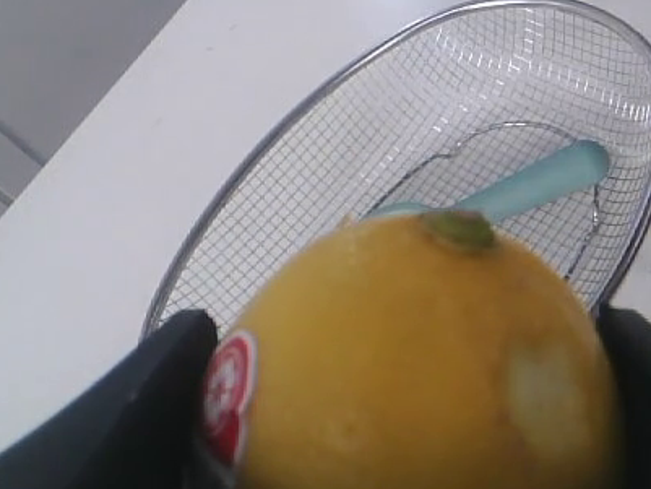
- depth of the surface at x=231, y=455
- 9.0 centimetres
- depth of the lemon near x=414, y=398
- 8.0 centimetres
- depth of the surface at x=213, y=327
- 11.3 centimetres
- depth of the surface at x=187, y=428
- 10.3 centimetres
- depth of the surface at x=64, y=4
- 90.1 centimetres
